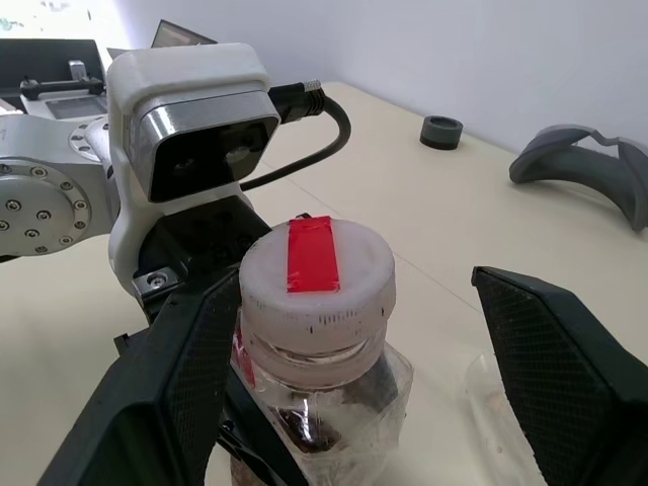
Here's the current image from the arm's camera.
What's the distance between the cap at (315, 270) and point (618, 210)? I need it in meters. Number only. 0.573
What's the z-distance of the cap at (315, 270) from the camera? I need it in meters. Number only. 0.100
How far away from the viewer does point (430, 146) sit? I need it in meters. Number only. 0.638
Tell me: point (618, 210) or point (341, 295), which is nearer the camera? point (341, 295)
Out of point (452, 419) and point (369, 93), which is closer in? point (452, 419)
